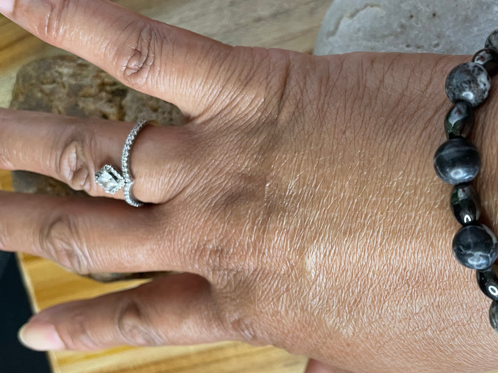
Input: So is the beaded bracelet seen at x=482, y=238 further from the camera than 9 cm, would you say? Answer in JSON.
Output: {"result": true}
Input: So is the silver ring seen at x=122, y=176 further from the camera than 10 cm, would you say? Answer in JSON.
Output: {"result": true}
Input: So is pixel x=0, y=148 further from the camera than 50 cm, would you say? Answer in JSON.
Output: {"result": false}
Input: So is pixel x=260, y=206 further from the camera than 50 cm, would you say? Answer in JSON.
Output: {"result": false}
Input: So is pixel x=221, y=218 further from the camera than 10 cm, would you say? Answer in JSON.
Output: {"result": true}
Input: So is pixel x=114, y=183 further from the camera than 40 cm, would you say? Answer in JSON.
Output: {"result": false}
